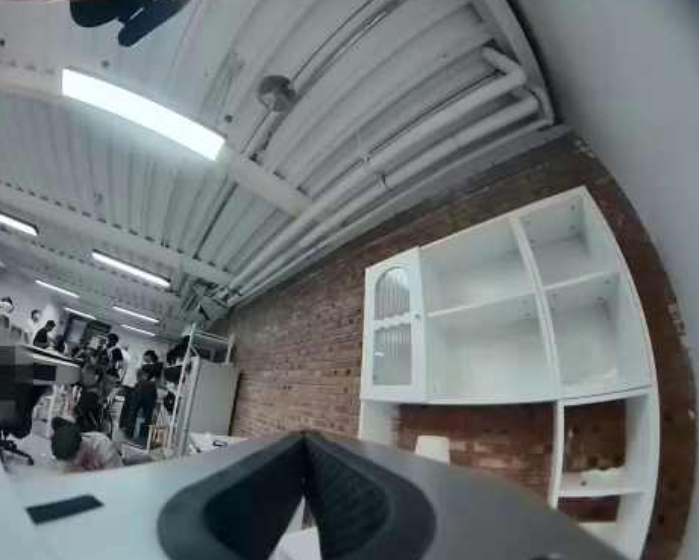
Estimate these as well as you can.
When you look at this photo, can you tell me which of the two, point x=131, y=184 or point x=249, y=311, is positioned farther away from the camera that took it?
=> Point x=249, y=311
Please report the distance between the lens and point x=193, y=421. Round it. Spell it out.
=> One hundred eighty-seven centimetres
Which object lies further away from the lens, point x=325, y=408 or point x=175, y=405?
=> Point x=175, y=405
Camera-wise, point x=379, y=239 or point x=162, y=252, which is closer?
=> Point x=379, y=239
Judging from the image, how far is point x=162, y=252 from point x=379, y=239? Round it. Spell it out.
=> Three hundred six centimetres
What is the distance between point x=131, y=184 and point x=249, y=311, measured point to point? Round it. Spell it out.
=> Two hundred twenty-seven centimetres
